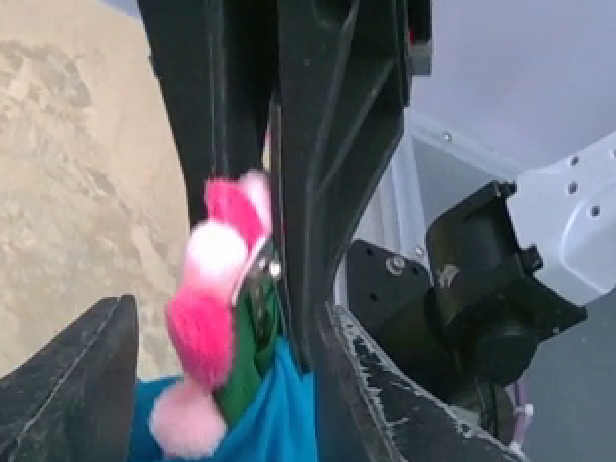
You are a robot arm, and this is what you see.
The camera is separated from the point at column 268, row 421 by 18 cm.
The camera sees the brooch near column 208, row 306 at a depth of 16 cm.
Depth-wise, the point at column 563, row 177 exceeds the point at column 302, row 74 by 29 cm.
In this image, the depth of the point at column 88, row 357 is roughly 11 cm.
